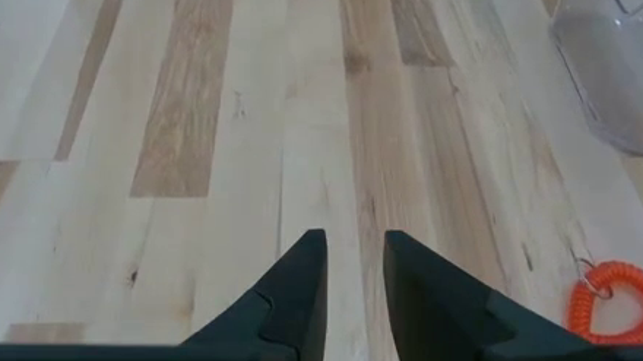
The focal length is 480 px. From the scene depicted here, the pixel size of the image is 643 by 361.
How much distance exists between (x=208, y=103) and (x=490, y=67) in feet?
0.681

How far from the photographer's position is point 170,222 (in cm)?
26.6

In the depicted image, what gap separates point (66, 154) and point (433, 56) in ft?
0.865

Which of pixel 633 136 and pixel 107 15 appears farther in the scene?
pixel 107 15

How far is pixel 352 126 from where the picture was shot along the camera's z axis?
1.029 feet

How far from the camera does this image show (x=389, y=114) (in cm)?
32.1

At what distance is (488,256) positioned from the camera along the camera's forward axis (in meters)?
0.265

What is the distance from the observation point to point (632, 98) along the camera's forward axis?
340mm

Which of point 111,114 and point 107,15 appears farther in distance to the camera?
point 107,15

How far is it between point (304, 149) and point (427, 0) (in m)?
0.192

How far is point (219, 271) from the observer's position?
0.252 meters

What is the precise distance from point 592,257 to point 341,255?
141 millimetres

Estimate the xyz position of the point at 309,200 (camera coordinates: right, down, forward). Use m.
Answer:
(-0.008, 0.012, 0.279)

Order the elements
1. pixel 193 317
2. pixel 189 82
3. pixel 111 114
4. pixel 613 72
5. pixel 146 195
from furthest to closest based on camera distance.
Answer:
pixel 613 72, pixel 189 82, pixel 111 114, pixel 146 195, pixel 193 317

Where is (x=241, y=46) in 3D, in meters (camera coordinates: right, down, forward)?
(-0.060, -0.102, 0.354)

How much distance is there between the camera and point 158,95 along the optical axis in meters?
0.320

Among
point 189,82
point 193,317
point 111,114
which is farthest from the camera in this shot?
point 189,82

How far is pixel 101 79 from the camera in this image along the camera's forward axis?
32.7 centimetres

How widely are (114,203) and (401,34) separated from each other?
244mm

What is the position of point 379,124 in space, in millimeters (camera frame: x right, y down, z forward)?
(38, -37, 316)

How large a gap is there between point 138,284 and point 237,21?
220mm

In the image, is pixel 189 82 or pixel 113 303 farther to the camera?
pixel 189 82

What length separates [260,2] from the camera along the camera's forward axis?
1.265ft
